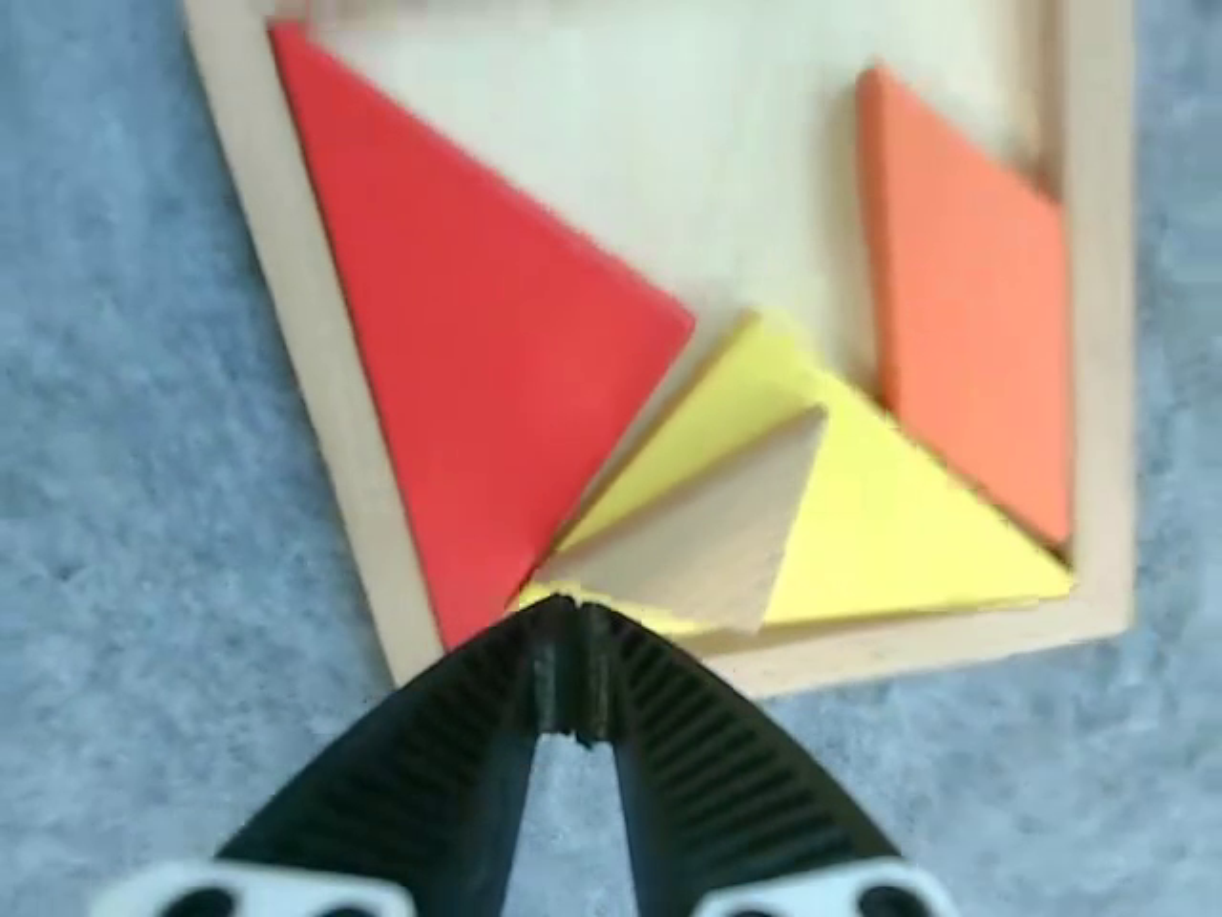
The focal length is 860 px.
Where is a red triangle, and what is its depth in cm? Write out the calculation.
Pixel: (516, 348)
Opposite edges: (358, 337), (620, 262)
Size in the image = √((620 - 358)² + (337 - 262)²) = 273 px
Actual size ≈ 3.9 cm
Distance from the camera = focal length · actual size / size in the image = 860 · 3.9 / 273 = 12.3 cm
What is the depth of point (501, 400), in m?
0.127
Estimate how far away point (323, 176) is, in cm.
11.7
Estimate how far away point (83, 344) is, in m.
0.132
